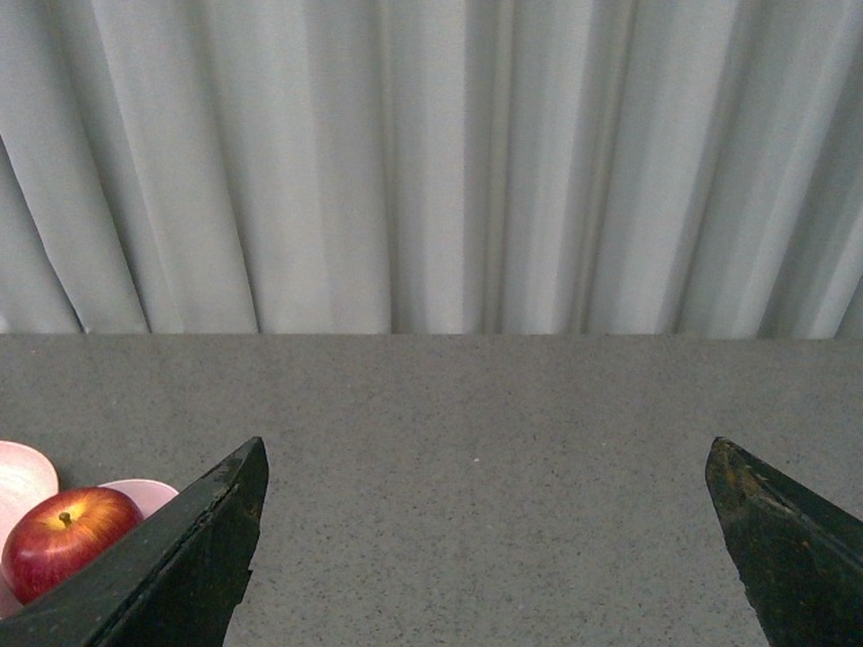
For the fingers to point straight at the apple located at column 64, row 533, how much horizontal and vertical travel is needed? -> 23.6 centimeters to the left, then 20.3 centimeters down
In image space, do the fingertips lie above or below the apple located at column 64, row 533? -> above
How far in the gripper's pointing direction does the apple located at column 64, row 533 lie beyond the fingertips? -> 14.5 centimeters
